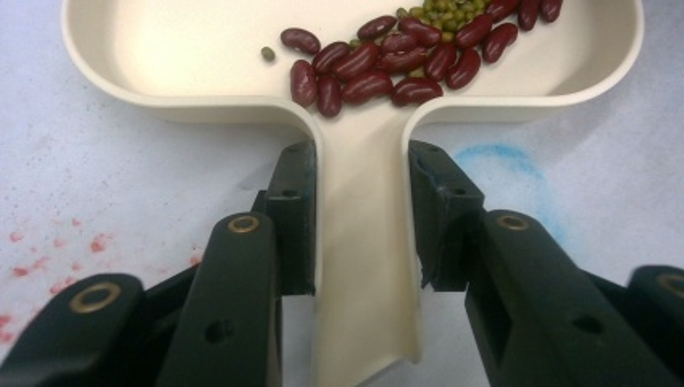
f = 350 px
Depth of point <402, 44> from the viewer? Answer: 0.106 metres
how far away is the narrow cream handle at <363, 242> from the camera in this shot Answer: 0.101 metres
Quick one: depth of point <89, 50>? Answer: 0.096 metres
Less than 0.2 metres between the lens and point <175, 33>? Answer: yes
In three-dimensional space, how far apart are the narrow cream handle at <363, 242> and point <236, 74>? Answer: 0.065 metres
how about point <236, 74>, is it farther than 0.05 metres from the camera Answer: yes
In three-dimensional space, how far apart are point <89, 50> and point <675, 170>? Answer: 0.188 metres
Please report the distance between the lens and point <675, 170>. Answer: 0.119 metres
